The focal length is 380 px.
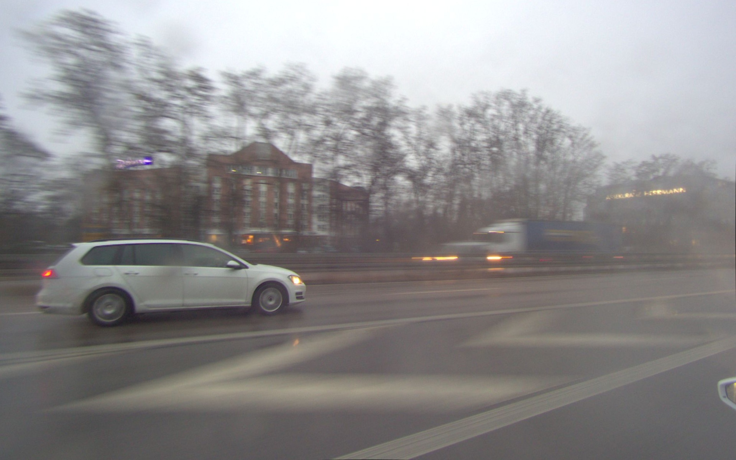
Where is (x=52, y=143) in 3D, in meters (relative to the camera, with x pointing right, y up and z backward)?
(-21.40, 5.76, -25.39)

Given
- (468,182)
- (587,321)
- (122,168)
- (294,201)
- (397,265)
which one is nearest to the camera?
(587,321)

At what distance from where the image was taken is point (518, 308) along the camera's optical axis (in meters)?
8.35

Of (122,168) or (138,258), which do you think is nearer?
(138,258)

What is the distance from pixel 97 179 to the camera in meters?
27.6

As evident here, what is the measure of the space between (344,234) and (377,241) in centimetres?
962

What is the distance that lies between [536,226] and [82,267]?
34.0 m

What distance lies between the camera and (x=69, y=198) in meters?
28.5

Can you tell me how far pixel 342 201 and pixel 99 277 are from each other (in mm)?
34277

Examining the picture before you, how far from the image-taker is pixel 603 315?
7.54 meters

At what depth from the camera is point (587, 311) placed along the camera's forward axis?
26.9 ft

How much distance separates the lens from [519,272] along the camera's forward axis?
19190mm

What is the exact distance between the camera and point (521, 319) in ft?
23.8

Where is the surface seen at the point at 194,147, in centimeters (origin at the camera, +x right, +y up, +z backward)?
(-1422, 657, -3041)

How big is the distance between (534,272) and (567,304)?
1230 cm

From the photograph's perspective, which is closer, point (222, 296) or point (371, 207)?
point (222, 296)

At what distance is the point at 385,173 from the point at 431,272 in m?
22.7

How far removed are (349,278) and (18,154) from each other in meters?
37.1

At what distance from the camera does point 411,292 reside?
11344 mm

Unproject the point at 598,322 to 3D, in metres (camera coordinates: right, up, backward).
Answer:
(4.27, -1.62, -7.07)

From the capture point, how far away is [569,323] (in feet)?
22.7

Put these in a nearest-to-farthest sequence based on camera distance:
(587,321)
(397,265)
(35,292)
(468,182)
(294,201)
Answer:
(35,292) < (587,321) < (397,265) < (294,201) < (468,182)

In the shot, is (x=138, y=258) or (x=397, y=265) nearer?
(x=138, y=258)
